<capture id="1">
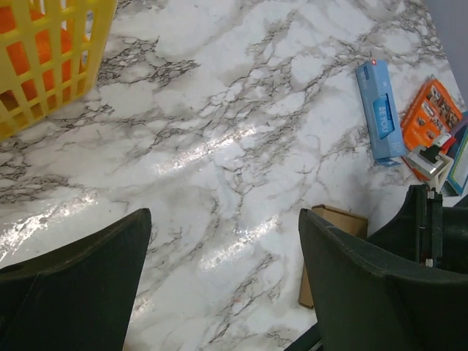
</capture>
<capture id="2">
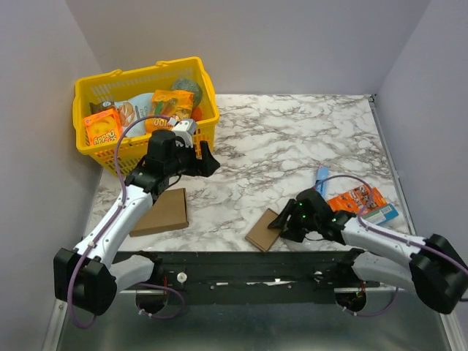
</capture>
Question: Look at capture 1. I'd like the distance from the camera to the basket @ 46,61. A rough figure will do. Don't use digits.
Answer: nineteen centimetres

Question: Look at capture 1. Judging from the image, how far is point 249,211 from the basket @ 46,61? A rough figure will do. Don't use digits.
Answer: twenty-six centimetres

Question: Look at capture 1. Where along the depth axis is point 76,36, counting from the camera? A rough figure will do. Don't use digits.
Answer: eighteen centimetres

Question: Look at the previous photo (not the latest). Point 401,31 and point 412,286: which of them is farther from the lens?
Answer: point 401,31

